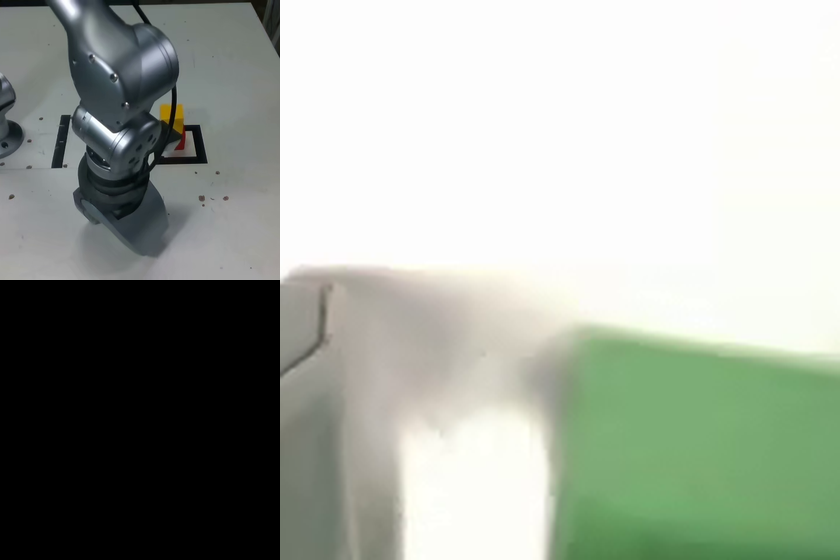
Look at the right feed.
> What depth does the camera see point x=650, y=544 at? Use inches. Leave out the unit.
4.3
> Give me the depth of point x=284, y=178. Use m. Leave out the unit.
0.137
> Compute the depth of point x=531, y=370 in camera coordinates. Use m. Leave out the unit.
0.144
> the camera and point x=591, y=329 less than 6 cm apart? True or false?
False.
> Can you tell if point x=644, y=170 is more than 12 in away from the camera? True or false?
False.
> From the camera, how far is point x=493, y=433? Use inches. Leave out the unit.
5.8
